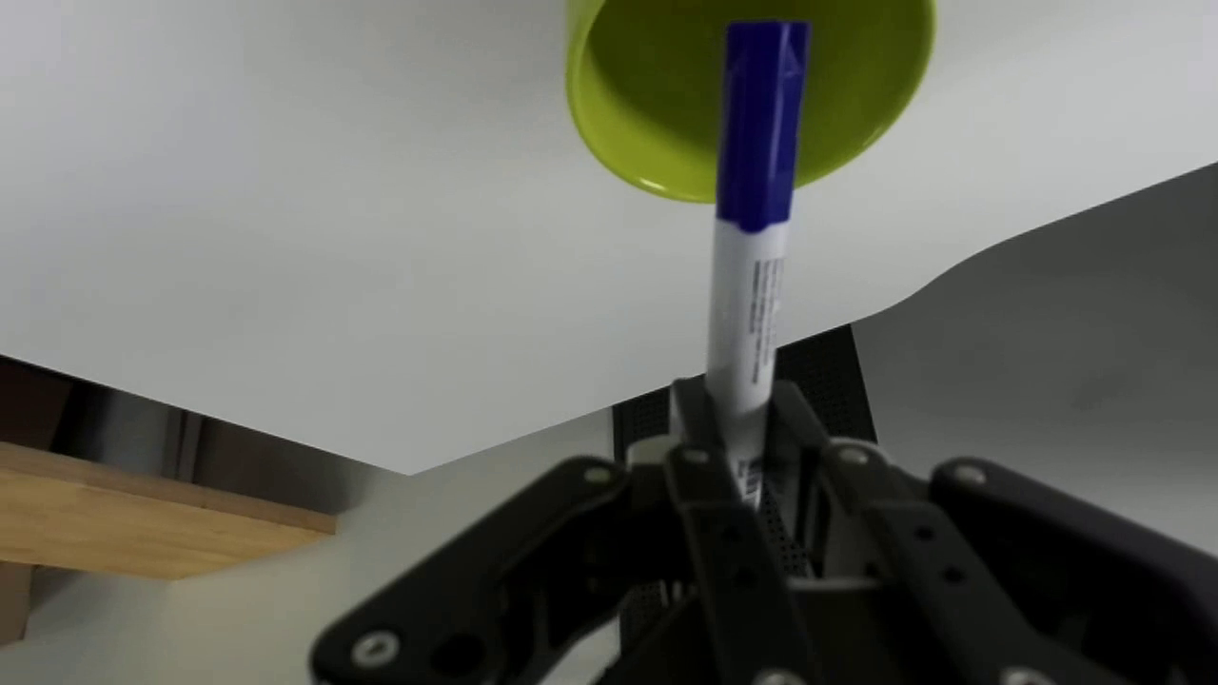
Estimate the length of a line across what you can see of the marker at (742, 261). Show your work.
True size ≈ 1.4 cm
Edge pixels: (712, 259), (782, 265)
Size in the image = sqrt((782 - 712)^2 + (265 - 259)^2) = 70 px
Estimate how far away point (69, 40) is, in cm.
25.7
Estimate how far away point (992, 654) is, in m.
0.07
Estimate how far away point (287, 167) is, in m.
0.32
